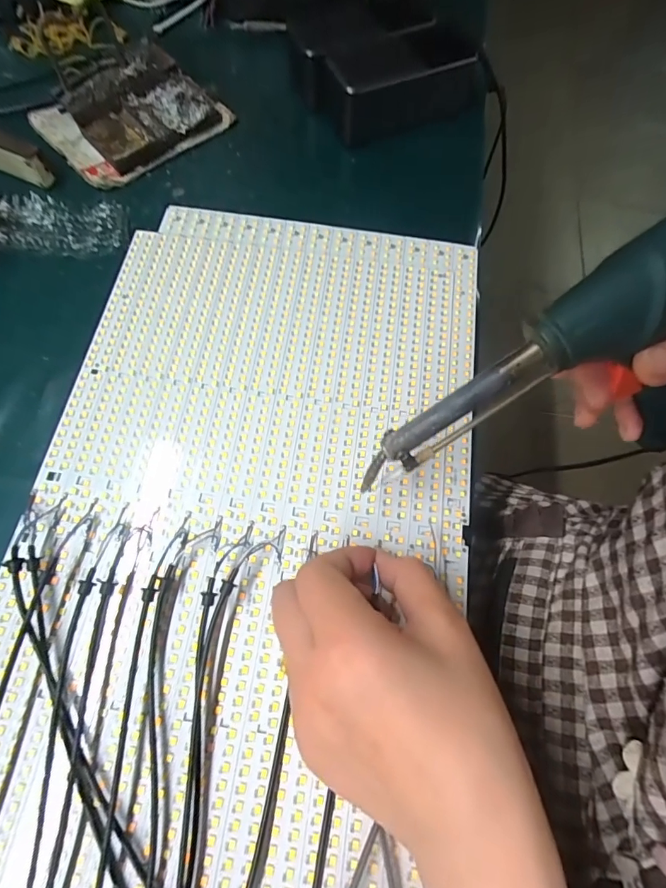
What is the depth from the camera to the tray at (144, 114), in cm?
39.6
